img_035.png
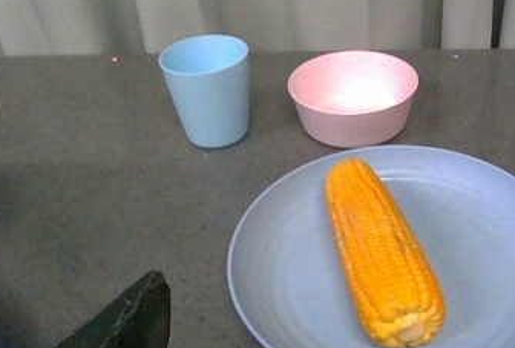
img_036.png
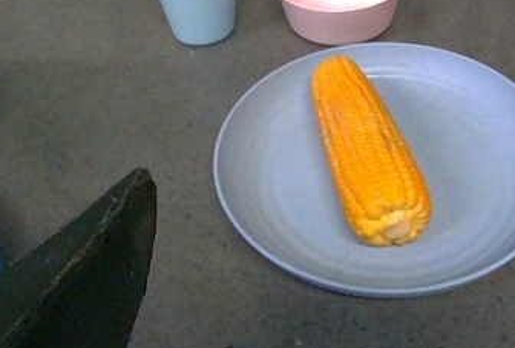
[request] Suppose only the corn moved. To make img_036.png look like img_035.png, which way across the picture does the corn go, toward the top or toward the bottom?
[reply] toward the bottom
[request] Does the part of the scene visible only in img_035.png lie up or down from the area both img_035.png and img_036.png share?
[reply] up
